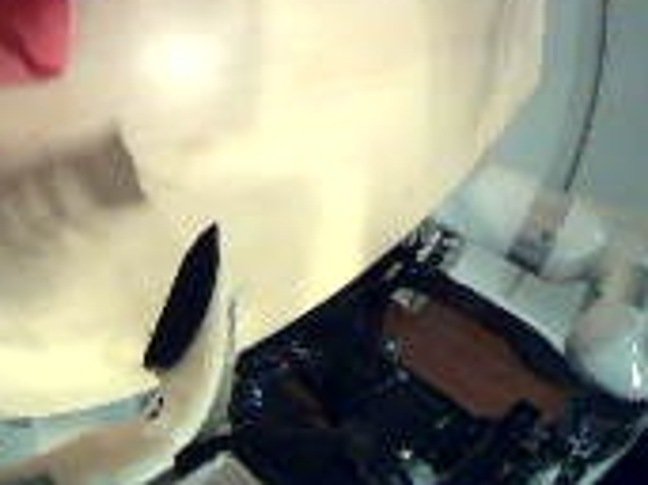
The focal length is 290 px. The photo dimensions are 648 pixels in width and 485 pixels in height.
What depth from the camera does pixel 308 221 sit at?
0.154 m

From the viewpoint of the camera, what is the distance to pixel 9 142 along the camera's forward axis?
46 millimetres

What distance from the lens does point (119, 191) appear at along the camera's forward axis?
0.079m

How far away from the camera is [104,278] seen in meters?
0.097

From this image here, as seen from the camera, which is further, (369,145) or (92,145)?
(369,145)

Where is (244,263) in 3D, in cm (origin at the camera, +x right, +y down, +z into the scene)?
(-3.7, 1.1, 14.1)

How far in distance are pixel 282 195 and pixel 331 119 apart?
0.040 m

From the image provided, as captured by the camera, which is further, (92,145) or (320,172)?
(320,172)

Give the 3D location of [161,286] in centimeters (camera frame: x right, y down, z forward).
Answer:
(-6.6, 2.4, 11.7)

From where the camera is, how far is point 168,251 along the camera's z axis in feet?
0.354

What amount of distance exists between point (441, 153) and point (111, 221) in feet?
0.754

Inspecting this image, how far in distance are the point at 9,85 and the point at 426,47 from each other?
7.75 inches

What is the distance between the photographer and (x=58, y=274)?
0.273ft

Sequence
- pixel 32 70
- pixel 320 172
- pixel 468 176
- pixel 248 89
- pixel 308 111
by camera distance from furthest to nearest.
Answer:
pixel 468 176 → pixel 320 172 → pixel 308 111 → pixel 248 89 → pixel 32 70

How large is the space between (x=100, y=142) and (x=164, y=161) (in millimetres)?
22

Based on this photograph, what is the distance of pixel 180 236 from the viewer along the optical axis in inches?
4.20

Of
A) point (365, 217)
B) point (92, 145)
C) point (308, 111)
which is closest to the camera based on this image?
point (92, 145)

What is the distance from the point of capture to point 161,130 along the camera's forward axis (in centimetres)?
7.5

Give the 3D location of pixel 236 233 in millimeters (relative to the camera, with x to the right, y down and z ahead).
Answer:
(-37, -3, 125)

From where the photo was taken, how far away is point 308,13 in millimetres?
82

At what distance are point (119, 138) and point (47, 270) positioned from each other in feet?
0.199

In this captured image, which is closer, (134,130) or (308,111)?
(134,130)

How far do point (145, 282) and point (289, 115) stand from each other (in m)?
0.091
